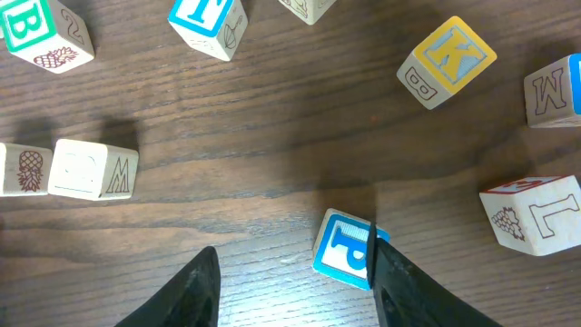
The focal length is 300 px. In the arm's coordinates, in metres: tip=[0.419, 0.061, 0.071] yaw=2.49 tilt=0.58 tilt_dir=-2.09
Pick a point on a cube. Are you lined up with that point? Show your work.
Cube: at (339, 250)
Where the gripper would land: (298, 241)
Gap right in the image ≈ 0.021 m
Gap up in the image ≈ 0.000 m
Image right, in the arm's axes = (cos(yaw), sin(yaw)) = (cos(2.49), sin(2.49)) = (-0.795, 0.606)
Image up, in the arm's axes = (-sin(yaw), cos(yaw)) = (-0.606, -0.795)
Move = gap right · image right + gap up · image up = 0.021 · (-0.795, 0.606) + 0.000 · (-0.606, -0.795) = (-0.017, 0.013) m
Target = tip + move = (0.419, 0.061) + (-0.017, 0.013) = (0.402, 0.074) m
Length of the move = √((-0.017)² + 0.013²) = 0.021 m
Lined up (within 0.02 m)? 0.021 ≥ 0.02, so no
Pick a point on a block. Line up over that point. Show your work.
Block: at (452, 55)
Where the gripper would land: (298, 241)
Gap right in the image ≈ 0.077 m
Gap up in the image ≈ 0.093 m
Image right, in the arm's axes = (cos(yaw), sin(yaw)) = (cos(2.49), sin(2.49)) = (-0.795, 0.606)
Image up, in the arm's axes = (-sin(yaw), cos(yaw)) = (-0.606, -0.795)
Move = gap right · image right + gap up · image up = 0.077 · (-0.795, 0.606) + 0.093 · (-0.606, -0.795) = (-0.118, -0.027) m
Target = tip + move = (0.419, 0.061) + (-0.118, -0.027) = (0.301, 0.034) m
Length of the move = √((-0.118)² + (-0.027)²) = 0.121 m
Lined up before moving (within 0.02 m)? 0.121 ≥ 0.02, so no
